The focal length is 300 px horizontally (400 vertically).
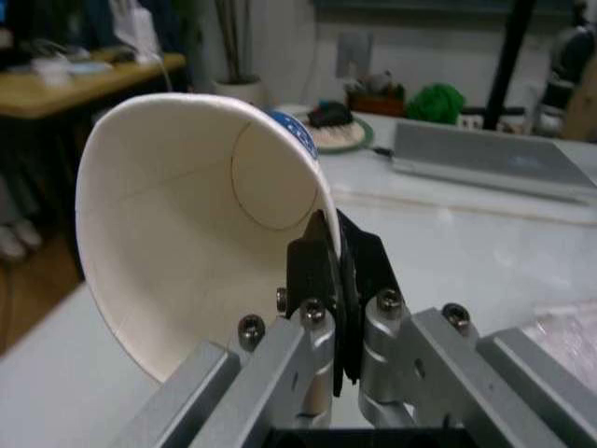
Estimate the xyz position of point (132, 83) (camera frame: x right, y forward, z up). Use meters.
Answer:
(-0.676, 1.241, 0.434)

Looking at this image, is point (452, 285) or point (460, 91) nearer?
point (452, 285)

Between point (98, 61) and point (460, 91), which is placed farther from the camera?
point (460, 91)

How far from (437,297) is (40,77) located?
1531mm

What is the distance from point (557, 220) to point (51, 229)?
7.647 feet

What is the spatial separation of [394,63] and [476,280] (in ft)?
6.932

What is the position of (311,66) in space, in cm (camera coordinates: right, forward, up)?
(11.4, 236.7, 92.2)

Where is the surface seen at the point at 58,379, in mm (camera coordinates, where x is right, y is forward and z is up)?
(-203, 255, -99)

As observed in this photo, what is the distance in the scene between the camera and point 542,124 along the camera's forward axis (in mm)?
794

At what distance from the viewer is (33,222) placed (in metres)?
1.695

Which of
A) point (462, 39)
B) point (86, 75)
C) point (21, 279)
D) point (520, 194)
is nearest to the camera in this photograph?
point (520, 194)

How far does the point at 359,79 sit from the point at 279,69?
0.899 metres

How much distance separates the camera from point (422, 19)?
6.662 ft

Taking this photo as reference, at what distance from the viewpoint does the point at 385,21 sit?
2.106 meters

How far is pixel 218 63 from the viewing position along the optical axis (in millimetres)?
2600

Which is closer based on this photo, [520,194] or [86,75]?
[520,194]

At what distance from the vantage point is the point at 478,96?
6.860ft

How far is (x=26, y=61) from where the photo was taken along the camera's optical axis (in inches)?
53.33

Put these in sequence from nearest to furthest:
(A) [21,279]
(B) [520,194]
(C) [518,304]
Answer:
1. (C) [518,304]
2. (B) [520,194]
3. (A) [21,279]

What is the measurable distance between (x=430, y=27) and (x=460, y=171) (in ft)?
6.224

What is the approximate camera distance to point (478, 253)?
0.379 meters

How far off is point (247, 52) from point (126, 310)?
2448 millimetres

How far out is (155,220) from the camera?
0.160 metres
